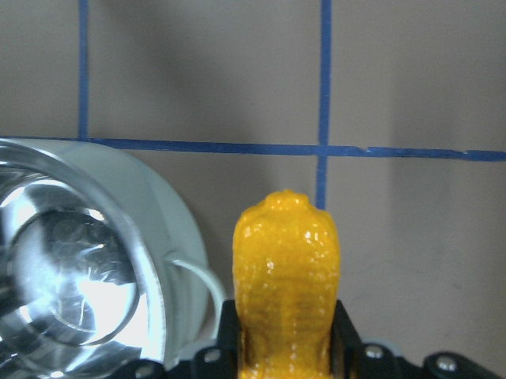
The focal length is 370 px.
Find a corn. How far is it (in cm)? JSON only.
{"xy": [287, 260], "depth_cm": 13.5}
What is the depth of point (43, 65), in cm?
36.8
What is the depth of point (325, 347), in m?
0.139
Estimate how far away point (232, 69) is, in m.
0.349
